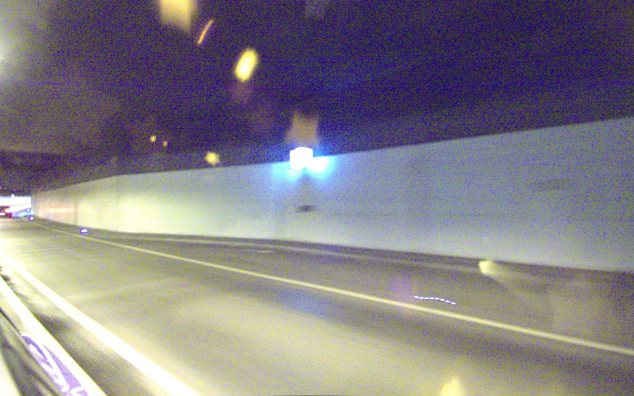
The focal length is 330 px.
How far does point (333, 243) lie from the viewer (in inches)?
399

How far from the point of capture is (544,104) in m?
6.86

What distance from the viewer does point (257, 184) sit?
1246 centimetres

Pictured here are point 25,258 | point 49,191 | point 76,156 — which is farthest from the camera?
point 49,191

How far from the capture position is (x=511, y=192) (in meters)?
7.19

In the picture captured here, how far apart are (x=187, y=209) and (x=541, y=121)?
41.8ft

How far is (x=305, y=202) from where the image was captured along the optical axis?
11179mm

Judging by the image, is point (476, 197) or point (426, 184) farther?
point (426, 184)

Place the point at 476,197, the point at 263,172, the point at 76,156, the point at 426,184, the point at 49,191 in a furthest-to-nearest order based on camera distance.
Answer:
the point at 49,191, the point at 76,156, the point at 263,172, the point at 426,184, the point at 476,197

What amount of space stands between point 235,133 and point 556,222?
10.6m

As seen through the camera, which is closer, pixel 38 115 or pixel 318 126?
pixel 318 126

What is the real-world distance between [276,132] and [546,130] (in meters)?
8.20

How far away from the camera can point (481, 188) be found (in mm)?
7577

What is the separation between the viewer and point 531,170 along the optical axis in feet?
22.8

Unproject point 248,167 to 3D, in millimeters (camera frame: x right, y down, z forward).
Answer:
(-2440, -1118, 12676)

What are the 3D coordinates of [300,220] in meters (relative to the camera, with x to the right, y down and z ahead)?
(-0.38, 0.78, 11.29)

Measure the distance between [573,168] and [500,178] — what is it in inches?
50.6

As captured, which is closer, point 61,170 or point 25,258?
point 25,258

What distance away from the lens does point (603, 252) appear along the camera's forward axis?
6177 mm

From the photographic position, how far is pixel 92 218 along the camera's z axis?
19604mm

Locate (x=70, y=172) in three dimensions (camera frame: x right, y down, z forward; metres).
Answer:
(-17.55, -1.74, 23.93)

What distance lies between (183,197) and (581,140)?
1352 cm

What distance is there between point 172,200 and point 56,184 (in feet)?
68.4
